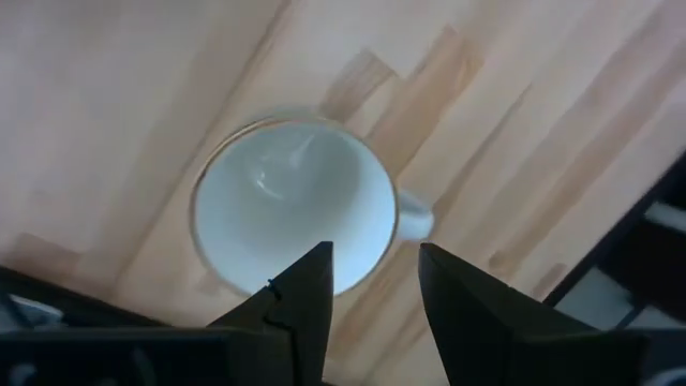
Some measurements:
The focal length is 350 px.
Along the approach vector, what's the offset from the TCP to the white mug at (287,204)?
Close to 4.8 inches.
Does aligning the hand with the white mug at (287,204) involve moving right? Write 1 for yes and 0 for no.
0
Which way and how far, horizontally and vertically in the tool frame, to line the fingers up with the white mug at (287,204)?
Move the gripper 2.0 inches left and 1.1 inches down.
